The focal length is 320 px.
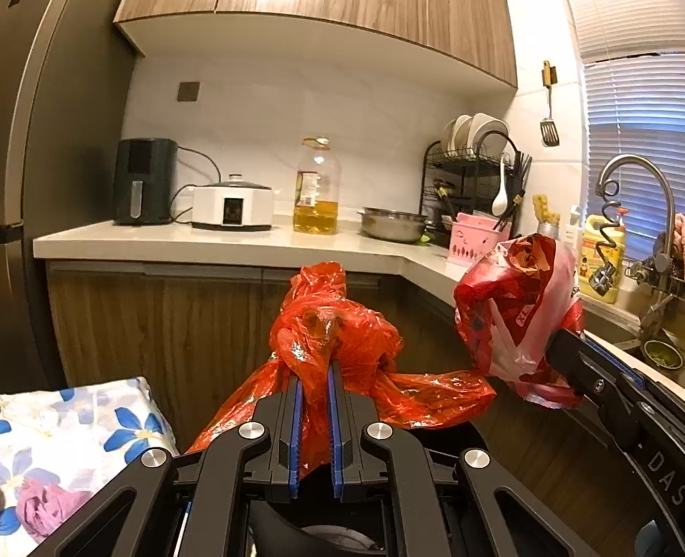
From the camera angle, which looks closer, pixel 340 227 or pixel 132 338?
pixel 132 338

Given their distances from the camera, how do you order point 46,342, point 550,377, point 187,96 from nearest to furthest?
1. point 550,377
2. point 46,342
3. point 187,96

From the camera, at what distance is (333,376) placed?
106mm

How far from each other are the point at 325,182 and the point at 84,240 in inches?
30.13

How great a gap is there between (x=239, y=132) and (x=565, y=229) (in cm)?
120.1

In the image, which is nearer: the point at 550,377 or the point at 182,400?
the point at 550,377

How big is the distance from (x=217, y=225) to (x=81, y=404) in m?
0.703

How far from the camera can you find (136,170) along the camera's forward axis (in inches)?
32.66

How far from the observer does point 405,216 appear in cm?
110.9

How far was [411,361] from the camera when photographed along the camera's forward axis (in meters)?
0.733

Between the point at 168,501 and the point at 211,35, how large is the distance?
4.226 feet

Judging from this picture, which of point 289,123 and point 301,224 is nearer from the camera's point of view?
point 301,224

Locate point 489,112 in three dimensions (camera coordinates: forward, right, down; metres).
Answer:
(1.187, 0.685, -0.758)

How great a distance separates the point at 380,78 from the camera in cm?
119.1

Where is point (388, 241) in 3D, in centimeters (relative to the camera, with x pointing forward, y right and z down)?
(109.9, 16.3, -12.8)

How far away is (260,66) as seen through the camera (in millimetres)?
1058

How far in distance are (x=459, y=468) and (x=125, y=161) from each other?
1.132 meters

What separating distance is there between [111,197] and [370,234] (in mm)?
1030

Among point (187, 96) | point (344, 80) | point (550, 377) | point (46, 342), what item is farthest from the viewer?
point (344, 80)

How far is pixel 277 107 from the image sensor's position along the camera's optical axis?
44.25 inches

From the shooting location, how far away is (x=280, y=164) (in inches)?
46.50

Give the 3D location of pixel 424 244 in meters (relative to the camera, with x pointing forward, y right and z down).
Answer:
(1.260, 0.336, -0.142)

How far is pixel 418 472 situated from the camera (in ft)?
0.202
